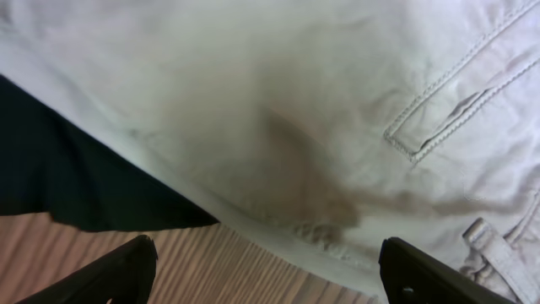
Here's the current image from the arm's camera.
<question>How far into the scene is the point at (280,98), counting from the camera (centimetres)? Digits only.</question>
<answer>11</answer>
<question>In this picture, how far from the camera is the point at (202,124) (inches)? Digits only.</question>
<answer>4</answer>
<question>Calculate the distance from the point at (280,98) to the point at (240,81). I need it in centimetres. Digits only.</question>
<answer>2</answer>
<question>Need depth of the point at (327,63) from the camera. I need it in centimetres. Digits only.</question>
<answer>11</answer>
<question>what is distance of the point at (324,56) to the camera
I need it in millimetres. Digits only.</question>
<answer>114</answer>
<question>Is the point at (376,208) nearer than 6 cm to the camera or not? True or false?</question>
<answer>false</answer>
